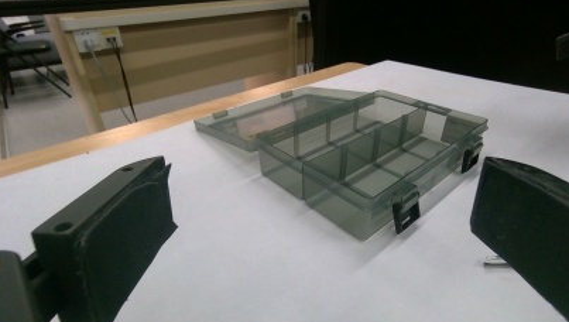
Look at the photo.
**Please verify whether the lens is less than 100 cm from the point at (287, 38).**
No

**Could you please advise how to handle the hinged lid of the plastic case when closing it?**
Fold it over gently, then latch it.

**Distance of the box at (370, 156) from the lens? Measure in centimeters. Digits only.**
30.5

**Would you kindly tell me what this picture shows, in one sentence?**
An open, see-through grey plastic case with compartments sits on a white-covered table between two dark gripper fingers.

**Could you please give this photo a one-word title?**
Organizer

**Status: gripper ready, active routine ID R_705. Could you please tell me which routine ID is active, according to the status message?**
R_705

